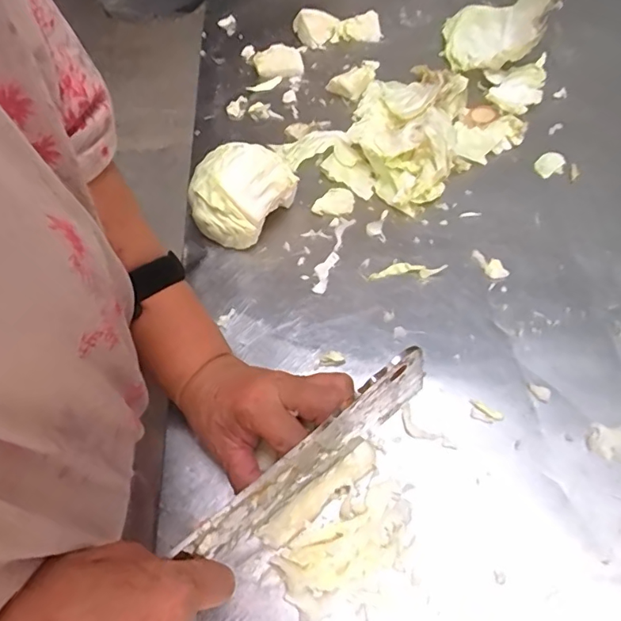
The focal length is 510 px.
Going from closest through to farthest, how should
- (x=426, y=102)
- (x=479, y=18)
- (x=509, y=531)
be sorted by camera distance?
(x=509, y=531) < (x=426, y=102) < (x=479, y=18)

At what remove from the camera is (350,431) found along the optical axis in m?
0.28

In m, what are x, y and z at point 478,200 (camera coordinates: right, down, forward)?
(0.161, -0.106, 0.485)

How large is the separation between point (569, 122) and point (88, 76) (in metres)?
0.47

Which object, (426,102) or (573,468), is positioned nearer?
(573,468)

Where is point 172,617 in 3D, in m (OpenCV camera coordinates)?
(-0.057, 0.126, 0.208)

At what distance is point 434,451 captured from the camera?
37.3 centimetres

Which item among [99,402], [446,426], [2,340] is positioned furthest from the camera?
[446,426]

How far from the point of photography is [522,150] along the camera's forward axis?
51.6 centimetres

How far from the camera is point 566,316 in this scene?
42.3 centimetres

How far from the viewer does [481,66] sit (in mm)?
553

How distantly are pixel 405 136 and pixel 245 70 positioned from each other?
9.17 inches

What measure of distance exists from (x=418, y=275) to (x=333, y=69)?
307 millimetres

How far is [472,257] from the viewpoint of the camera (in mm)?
453

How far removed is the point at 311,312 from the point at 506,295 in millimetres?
167

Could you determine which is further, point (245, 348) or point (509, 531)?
point (245, 348)

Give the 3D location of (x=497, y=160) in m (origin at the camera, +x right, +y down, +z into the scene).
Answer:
(0.188, -0.152, 0.513)

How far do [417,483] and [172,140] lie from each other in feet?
5.00

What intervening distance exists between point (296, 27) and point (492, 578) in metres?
0.61

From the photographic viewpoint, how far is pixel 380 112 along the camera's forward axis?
53.3 cm

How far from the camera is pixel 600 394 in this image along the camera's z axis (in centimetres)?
38.8

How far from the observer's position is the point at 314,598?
0.32 meters

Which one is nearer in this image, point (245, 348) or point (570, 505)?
point (570, 505)
